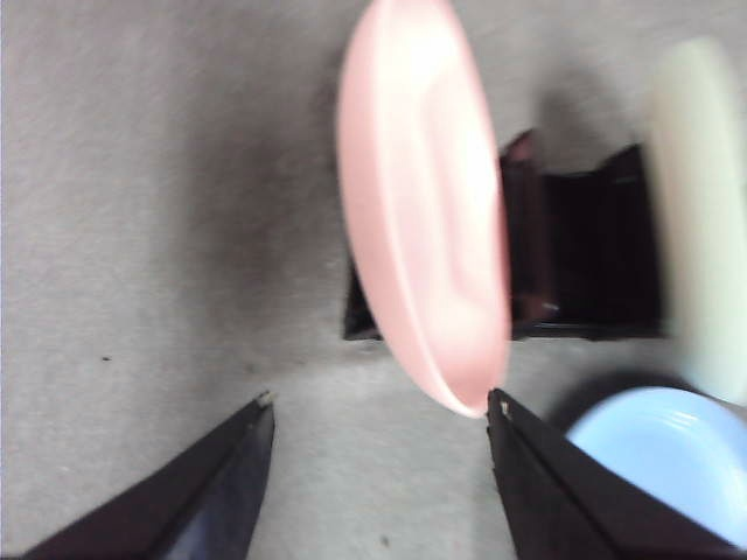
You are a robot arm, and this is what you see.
what in-plane offset gets the end effector aligned with the pink plate at (426,210) in the wrist cam view

Needs 23 millimetres right and 5 millimetres up to point at the pink plate at (426,210).

How far must I push the gripper forward so the fingertips line up with the pink plate at (426,210)?

Estimated 181 millimetres.

